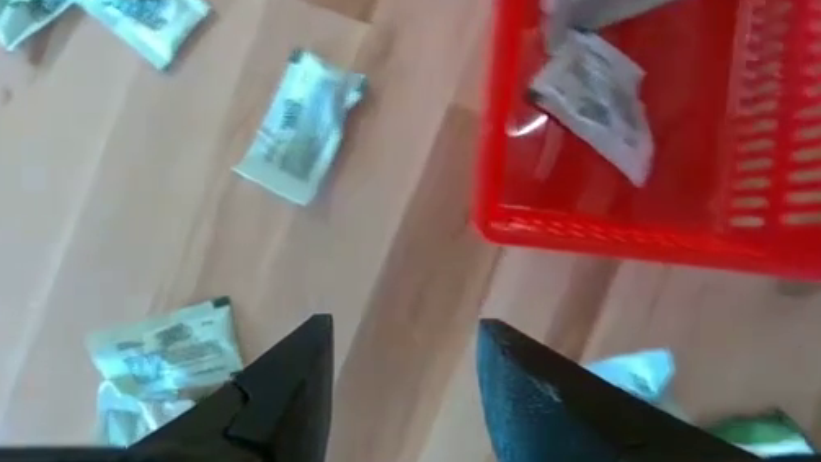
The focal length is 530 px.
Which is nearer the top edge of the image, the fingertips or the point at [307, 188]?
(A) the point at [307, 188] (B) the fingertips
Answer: (A) the point at [307, 188]
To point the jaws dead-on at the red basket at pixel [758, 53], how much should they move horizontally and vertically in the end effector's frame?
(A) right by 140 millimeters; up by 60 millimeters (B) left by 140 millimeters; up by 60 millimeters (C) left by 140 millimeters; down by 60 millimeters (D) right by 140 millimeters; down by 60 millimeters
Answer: (A) right by 140 millimeters; up by 60 millimeters
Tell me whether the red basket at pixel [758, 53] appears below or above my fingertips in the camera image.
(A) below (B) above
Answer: (B) above
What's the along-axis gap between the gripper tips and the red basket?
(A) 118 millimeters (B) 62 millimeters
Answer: (A) 118 millimeters
